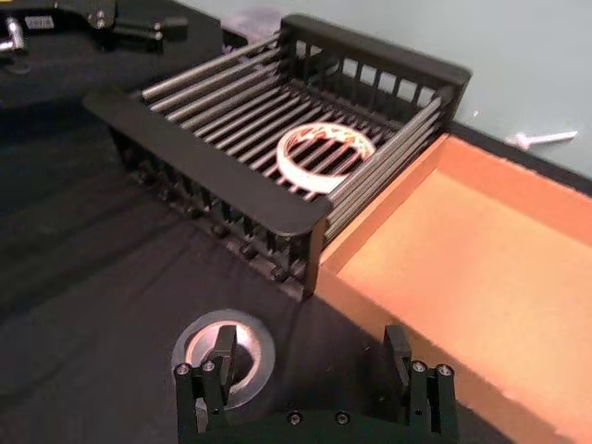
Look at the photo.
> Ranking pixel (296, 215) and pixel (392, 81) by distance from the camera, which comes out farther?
pixel (392, 81)
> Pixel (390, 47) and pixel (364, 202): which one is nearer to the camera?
pixel (364, 202)
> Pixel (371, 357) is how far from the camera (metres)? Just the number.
0.236
